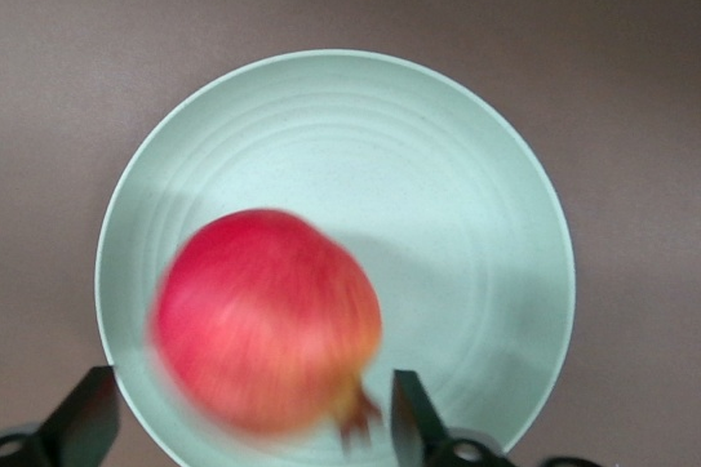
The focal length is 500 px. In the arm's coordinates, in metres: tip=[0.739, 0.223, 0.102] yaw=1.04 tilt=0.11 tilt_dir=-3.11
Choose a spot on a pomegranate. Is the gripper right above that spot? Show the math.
Pomegranate: at (269, 324)
Spot straight below the gripper: (267, 353)
Error right in the image ≈ 0.001 m
Error up in the image ≈ 0.011 m
Image right, in the arm's axes = (cos(yaw), sin(yaw)) = (cos(1.04), sin(1.04)) = (0.506, 0.862)
Image up, in the arm's axes = (-sin(yaw), cos(yaw)) = (-0.862, 0.506)
Move = error right × image right + error up × image up = 0.001 × (0.506, 0.862) + 0.011 × (-0.862, 0.506) = (-0.009, 0.006) m
Target = tip + move = (0.739, 0.223) + (-0.009, 0.006) = (0.730, 0.229) m
Length of the move = √((-0.009)² + 0.006²) = 0.011 m
Lined up (within 0.02 m)? 0.011 < 0.02, so yes
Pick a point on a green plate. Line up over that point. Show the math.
Green plate: at (469, 201)
Spot straight below the gripper: (267, 353)
Error right in the image ≈ 0.099 m
Error up in the image ≈ 0.056 m
Image right, in the arm's axes = (cos(yaw), sin(yaw)) = (cos(1.04), sin(1.04)) = (0.506, 0.862)
Image up, in the arm's axes = (-sin(yaw), cos(yaw)) = (-0.862, 0.506)
Move = error right × image right + error up × image up = 0.099 × (0.506, 0.862) + 0.056 × (-0.862, 0.506) = (0.002, 0.114) m
Target = tip + move = (0.739, 0.223) + (0.002, 0.114) = (0.741, 0.337) m
Length of the move = √(0.002² + 0.114²) = 0.114 m
Lined up already (within 0.02 m)? 0.114 ≥ 0.02, so no
